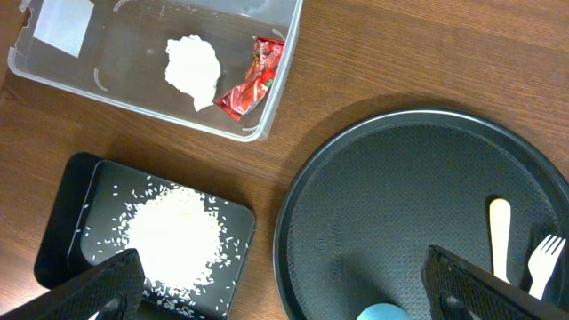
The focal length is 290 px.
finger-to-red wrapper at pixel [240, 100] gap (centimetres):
30.8
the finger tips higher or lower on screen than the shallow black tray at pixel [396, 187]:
lower
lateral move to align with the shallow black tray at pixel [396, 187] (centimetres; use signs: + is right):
14.2
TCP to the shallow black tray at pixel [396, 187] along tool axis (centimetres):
24.9
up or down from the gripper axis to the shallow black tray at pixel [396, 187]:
down
